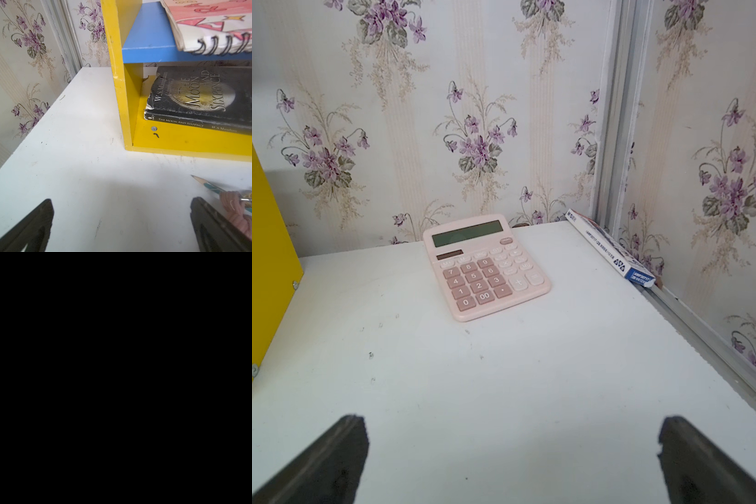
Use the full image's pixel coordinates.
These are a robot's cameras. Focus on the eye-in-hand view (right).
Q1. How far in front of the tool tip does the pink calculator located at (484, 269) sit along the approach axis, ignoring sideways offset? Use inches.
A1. about 10.3 in

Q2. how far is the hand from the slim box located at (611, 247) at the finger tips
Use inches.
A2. about 14.1 in

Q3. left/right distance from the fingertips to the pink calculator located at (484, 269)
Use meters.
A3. left 0.028 m

